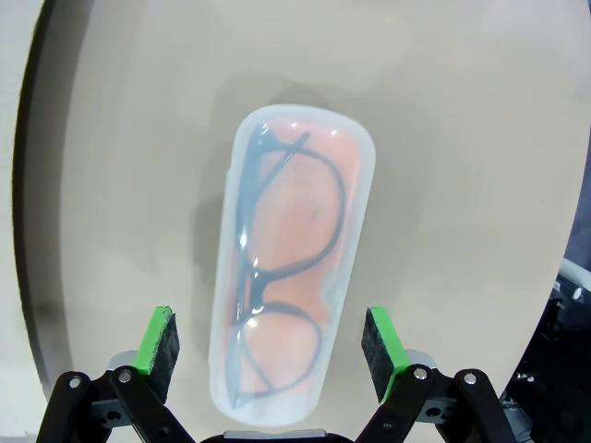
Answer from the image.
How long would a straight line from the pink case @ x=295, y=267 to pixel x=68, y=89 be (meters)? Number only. 0.159
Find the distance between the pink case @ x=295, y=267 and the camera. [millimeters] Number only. 173
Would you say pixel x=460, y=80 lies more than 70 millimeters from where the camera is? Yep.
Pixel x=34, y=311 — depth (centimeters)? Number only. 17.3
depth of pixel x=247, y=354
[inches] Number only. 7.3
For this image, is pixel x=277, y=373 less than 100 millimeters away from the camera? Nope.
